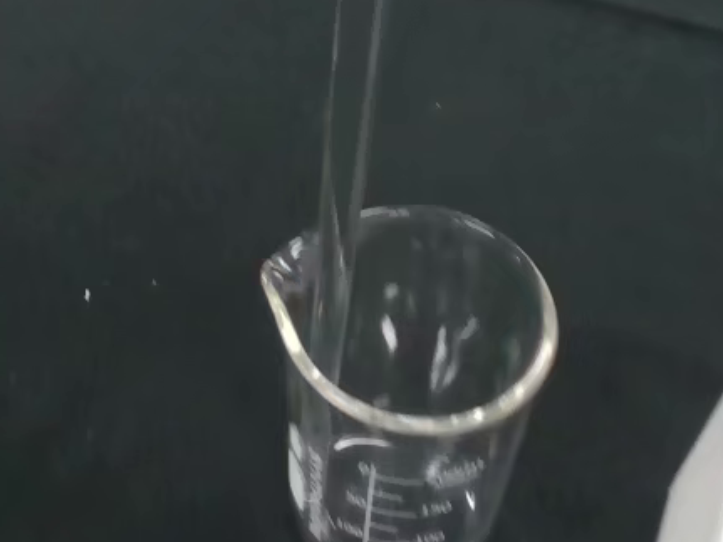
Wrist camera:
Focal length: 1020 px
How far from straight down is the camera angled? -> 40°.
